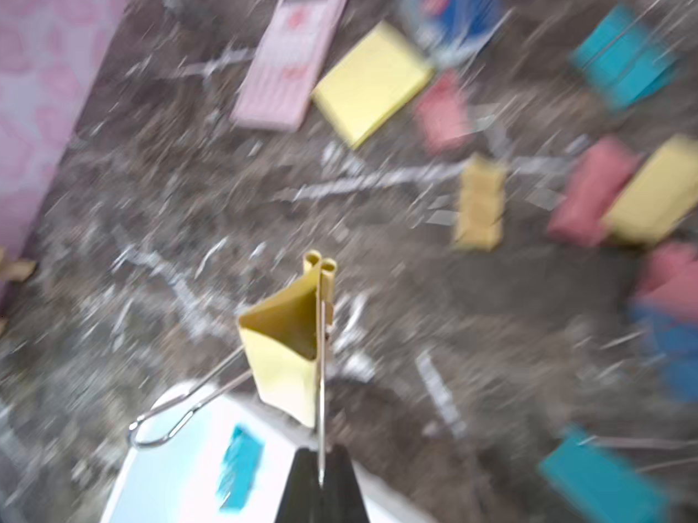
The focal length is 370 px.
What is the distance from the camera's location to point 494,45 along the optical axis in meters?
0.289

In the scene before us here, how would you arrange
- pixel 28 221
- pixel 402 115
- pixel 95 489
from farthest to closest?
pixel 28 221
pixel 95 489
pixel 402 115

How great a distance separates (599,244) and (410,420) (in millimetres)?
149

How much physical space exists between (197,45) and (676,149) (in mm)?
472

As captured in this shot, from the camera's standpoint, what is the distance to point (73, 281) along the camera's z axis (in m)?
0.420

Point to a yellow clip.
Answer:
(286, 350)

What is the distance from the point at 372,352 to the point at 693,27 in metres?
0.270

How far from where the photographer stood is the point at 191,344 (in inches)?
12.81

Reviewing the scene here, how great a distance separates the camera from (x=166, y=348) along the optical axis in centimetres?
33.6

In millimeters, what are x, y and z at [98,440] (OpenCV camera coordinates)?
(-246, 163, 340)

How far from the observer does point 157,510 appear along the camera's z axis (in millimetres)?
259

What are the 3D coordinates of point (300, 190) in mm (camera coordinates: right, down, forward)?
(-44, -58, 324)

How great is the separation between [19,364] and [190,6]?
19.03 inches

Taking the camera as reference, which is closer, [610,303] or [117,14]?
[610,303]

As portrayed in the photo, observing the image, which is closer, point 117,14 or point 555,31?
point 555,31

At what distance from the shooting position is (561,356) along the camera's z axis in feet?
0.732

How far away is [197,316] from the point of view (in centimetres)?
33.1

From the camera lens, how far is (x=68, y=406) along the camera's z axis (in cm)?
36.8
